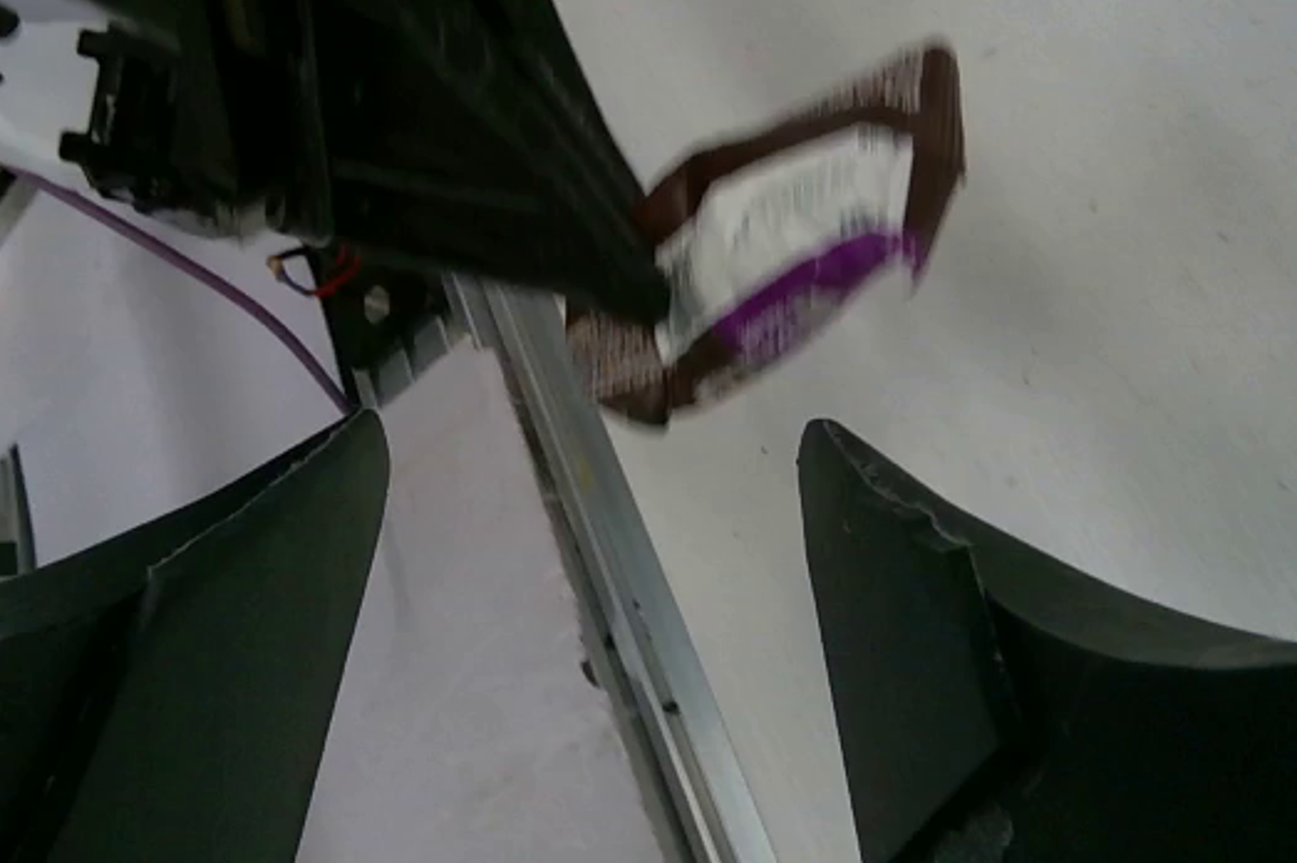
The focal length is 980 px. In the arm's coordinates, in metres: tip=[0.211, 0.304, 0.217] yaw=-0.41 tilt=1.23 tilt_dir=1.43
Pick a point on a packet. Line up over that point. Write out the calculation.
Packet: at (772, 226)
Where the gripper would land: (990, 515)
Offset right in the picture ~ 0.009 m (as if seen from straight overhead; perspective puts the point's pixel left of the landing spot)
Offset up in the picture ~ 0.047 m
Picture right, in the arm's axes = (cos(yaw), sin(yaw)) = (cos(-0.41), sin(-0.41)) = (0.917, -0.399)
Picture up, in the arm's axes = (-sin(yaw), cos(yaw)) = (0.399, 0.917)
Move = offset right * picture right + offset up * picture up = 0.009 * (0.917, -0.399) + 0.047 * (0.399, 0.917) = (0.027, 0.040) m
New position = tip + move = (0.211, 0.304) + (0.027, 0.040) = (0.238, 0.344) m
Length of the move = sqrt(0.027**2 + 0.040**2) = 0.048 m
Lined up before the move (within 0.02 m)? 0.048 >= 0.02, so no
